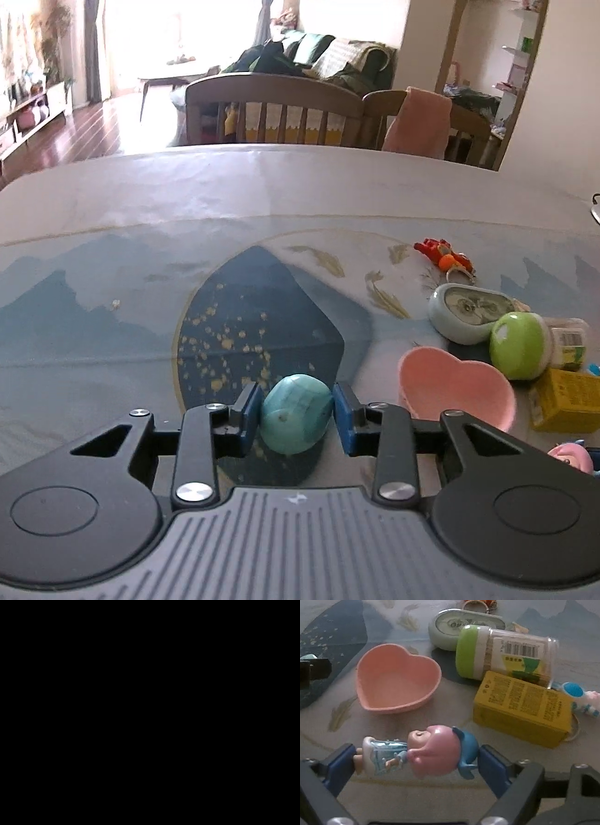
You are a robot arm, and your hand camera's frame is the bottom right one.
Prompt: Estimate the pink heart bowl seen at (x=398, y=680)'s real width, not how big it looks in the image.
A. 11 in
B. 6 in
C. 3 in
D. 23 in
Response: C. 3 in

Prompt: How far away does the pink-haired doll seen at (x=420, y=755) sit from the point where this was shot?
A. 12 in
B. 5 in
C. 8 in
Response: B. 5 in

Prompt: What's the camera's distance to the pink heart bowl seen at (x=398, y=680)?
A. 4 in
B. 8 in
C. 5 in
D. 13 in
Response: B. 8 in

